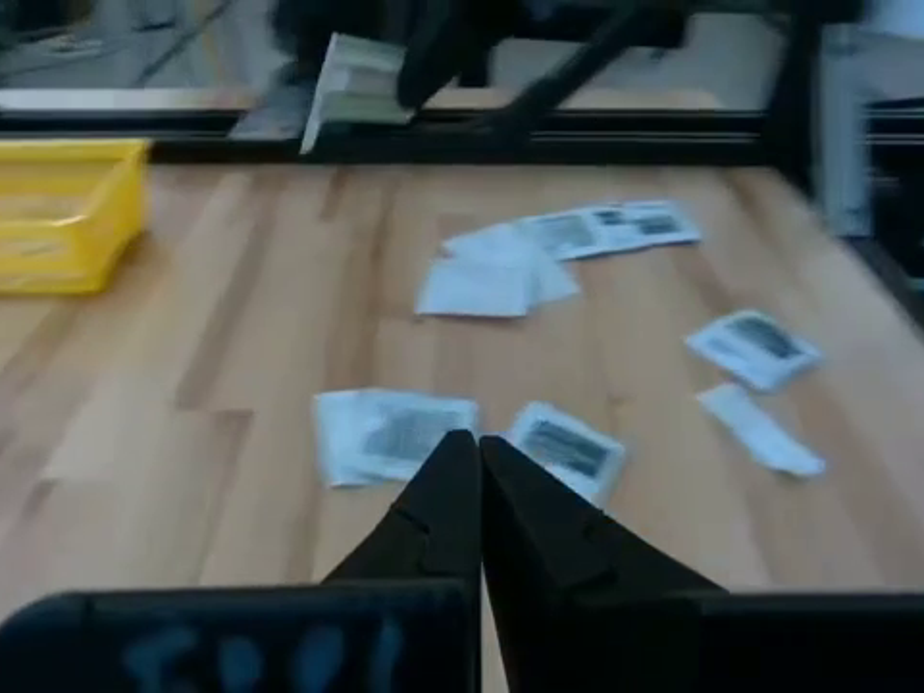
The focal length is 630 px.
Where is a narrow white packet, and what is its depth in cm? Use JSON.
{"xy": [774, 449], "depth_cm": 28.4}
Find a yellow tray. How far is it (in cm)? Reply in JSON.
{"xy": [22, 205], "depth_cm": 44.2}
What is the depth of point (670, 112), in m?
0.548
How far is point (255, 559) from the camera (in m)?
0.247
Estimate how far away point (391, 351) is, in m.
0.340
